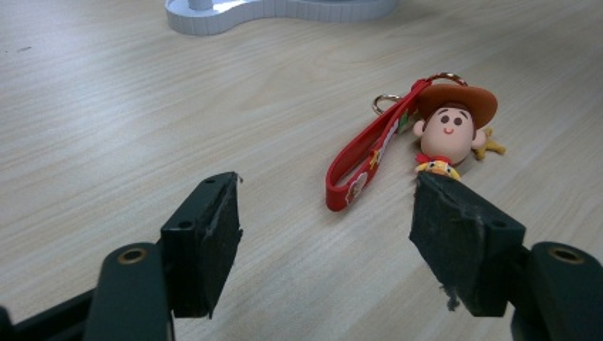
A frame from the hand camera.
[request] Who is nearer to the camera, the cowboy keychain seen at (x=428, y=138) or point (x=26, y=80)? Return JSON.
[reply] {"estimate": "cowboy keychain seen at (x=428, y=138)"}
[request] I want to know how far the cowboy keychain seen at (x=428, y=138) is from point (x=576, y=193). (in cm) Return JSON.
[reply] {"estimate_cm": 8.6}
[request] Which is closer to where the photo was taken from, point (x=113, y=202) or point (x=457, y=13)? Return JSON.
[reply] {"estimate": "point (x=113, y=202)"}
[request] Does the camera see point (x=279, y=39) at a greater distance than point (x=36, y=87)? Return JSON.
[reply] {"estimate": true}
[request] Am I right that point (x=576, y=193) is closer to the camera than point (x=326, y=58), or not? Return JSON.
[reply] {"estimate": true}
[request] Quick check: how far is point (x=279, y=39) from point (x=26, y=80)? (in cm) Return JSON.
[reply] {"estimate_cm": 17.8}
